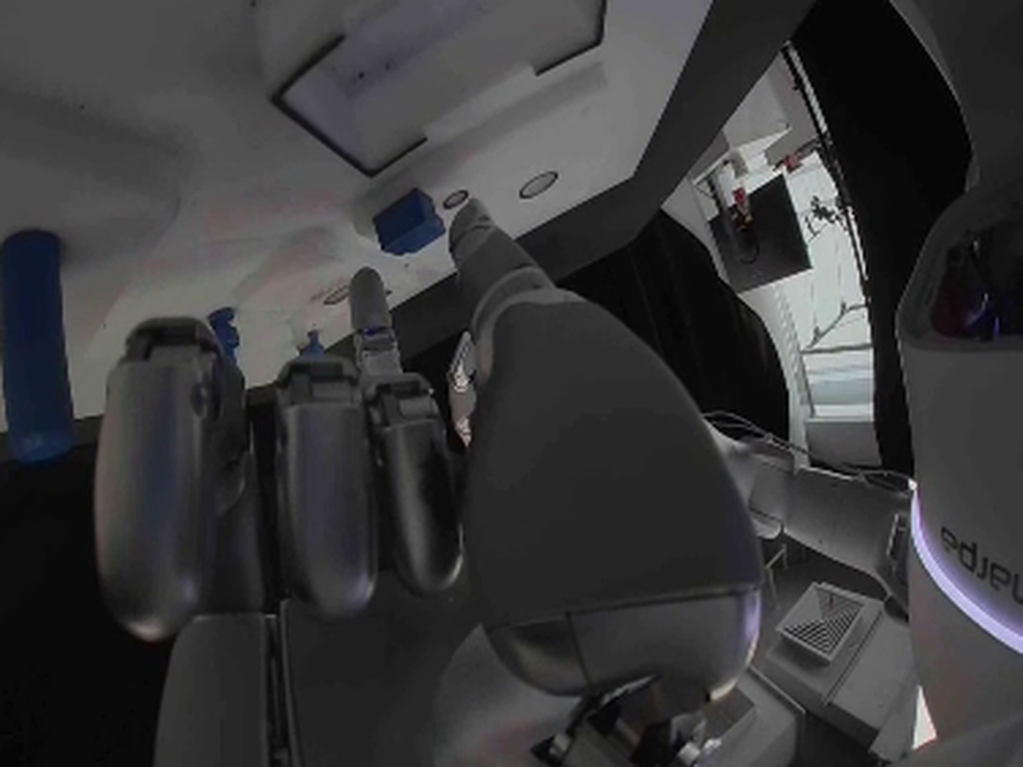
The span of the blue block at (x=409, y=224) from edge to edge is 2.5 cm.
The z-distance from the camera to the blue block at (x=409, y=224) is 14.1 cm.
